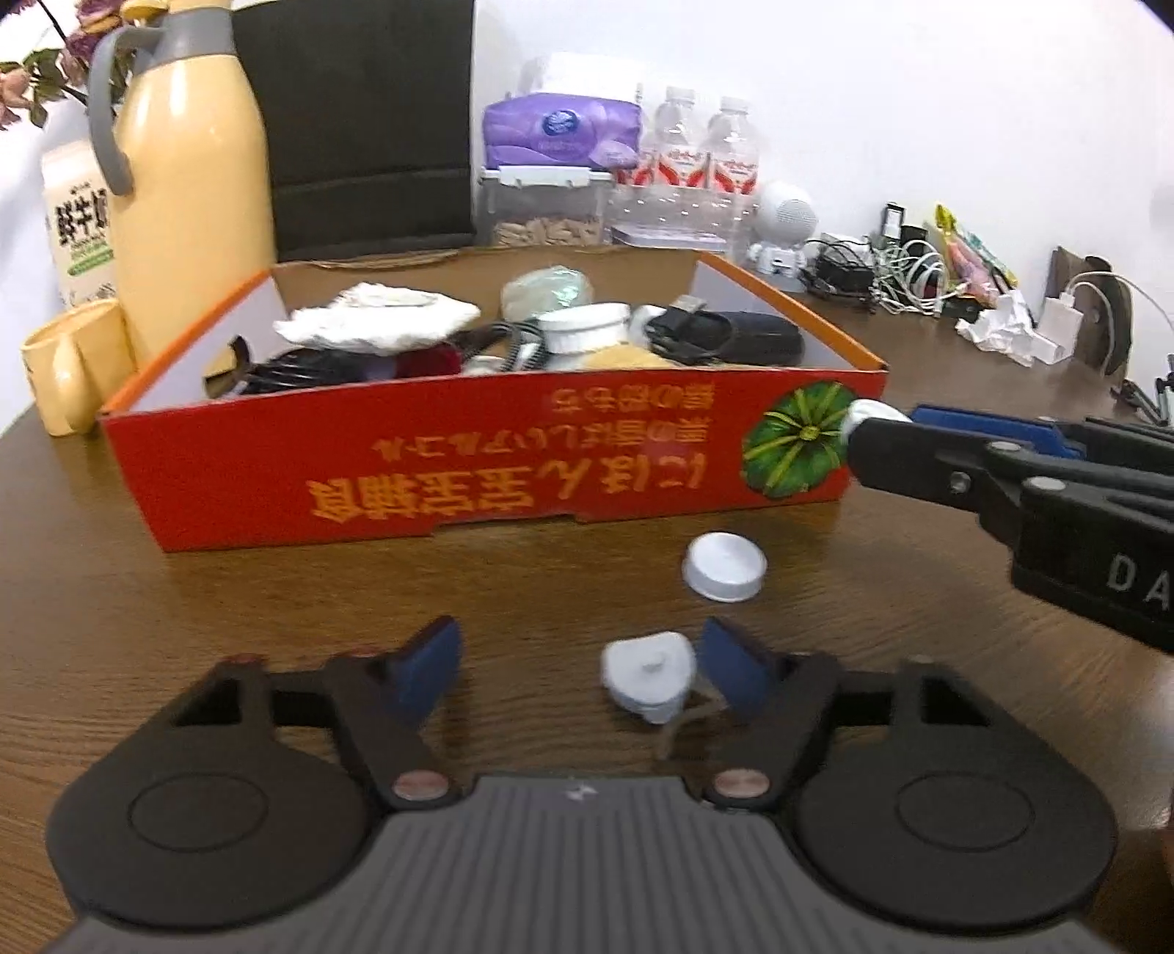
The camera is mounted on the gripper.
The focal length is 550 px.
Is the small white plastic flip cap @ x=723, y=568 small enough across to fit a 0.042 m opening?
yes

Please report the distance between the lens and the small white plastic flip cap @ x=723, y=568.
roughly 0.198 m

The small white plastic flip cap @ x=723, y=568 and the red cardboard box @ x=385, y=459: distance?
roughly 0.130 m

